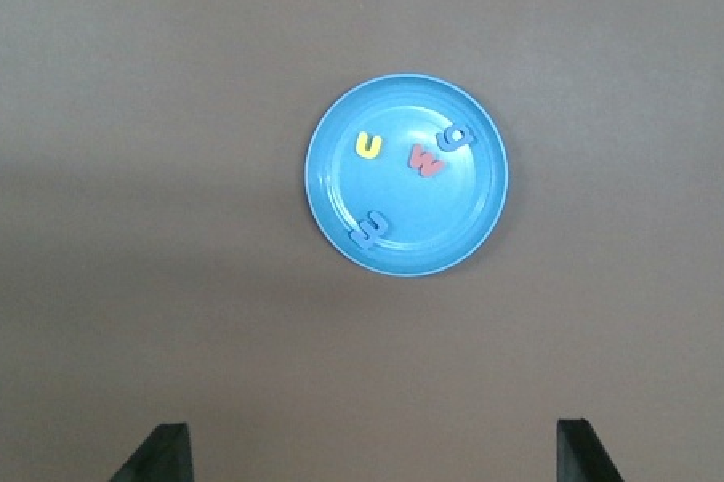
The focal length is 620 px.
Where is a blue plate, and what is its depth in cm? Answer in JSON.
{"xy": [407, 168], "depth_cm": 62.1}
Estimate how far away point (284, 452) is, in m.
0.66
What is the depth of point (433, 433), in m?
0.65
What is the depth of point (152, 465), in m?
0.13
